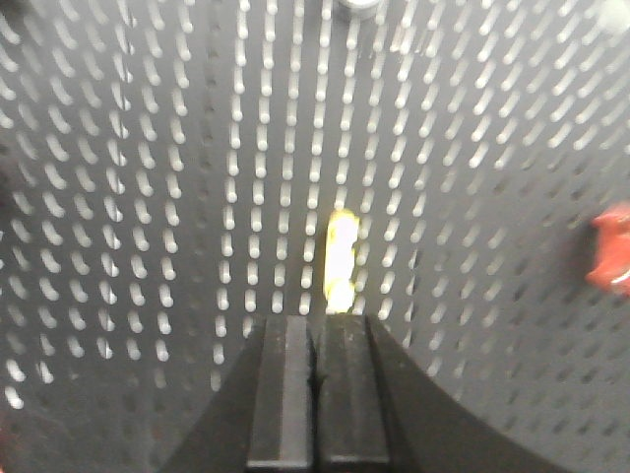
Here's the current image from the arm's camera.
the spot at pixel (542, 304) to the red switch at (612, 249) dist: 5cm
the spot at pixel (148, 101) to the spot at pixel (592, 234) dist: 27cm
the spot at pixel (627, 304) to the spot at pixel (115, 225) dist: 31cm
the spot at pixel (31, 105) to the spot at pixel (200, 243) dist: 12cm
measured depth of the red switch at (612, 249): 28cm
